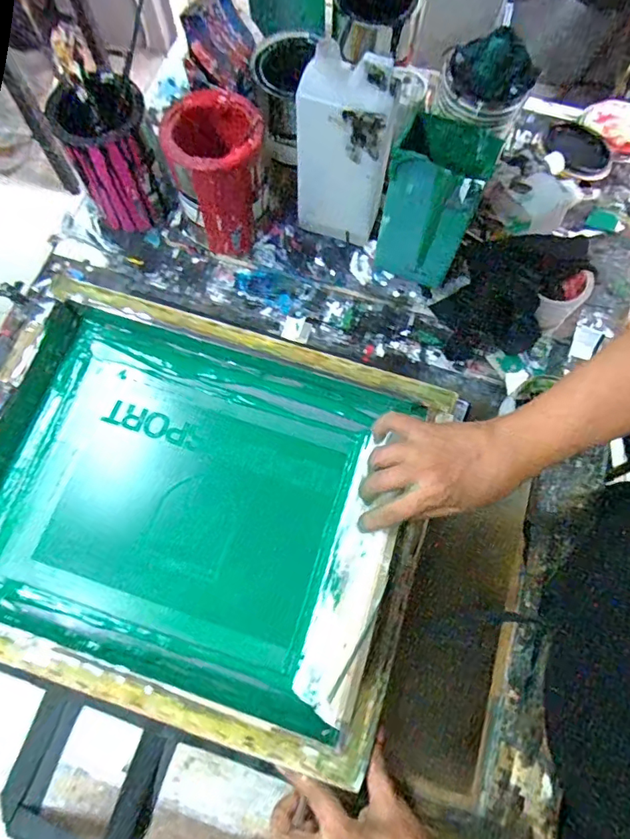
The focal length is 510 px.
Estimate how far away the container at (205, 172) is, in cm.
61.8
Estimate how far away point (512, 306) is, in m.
0.63
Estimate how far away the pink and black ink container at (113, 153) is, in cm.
63.2
